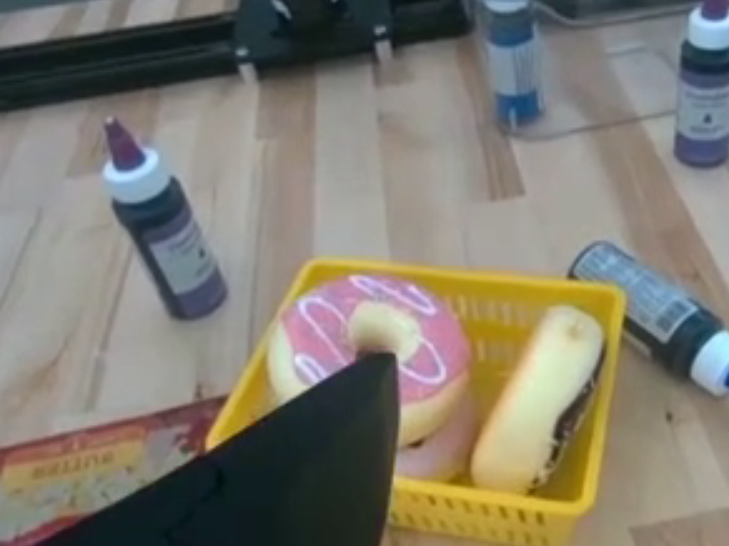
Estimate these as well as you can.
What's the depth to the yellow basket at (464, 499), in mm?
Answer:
Roughly 297mm.
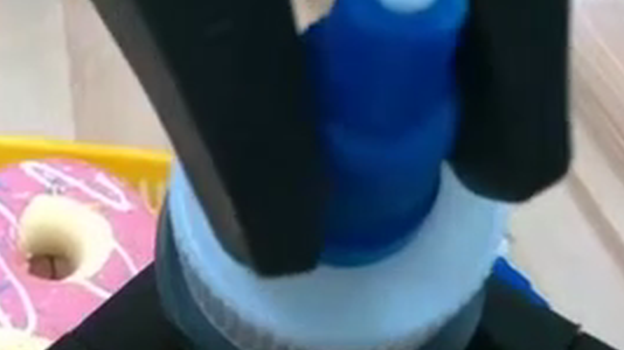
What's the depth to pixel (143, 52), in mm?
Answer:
Roughly 45mm.
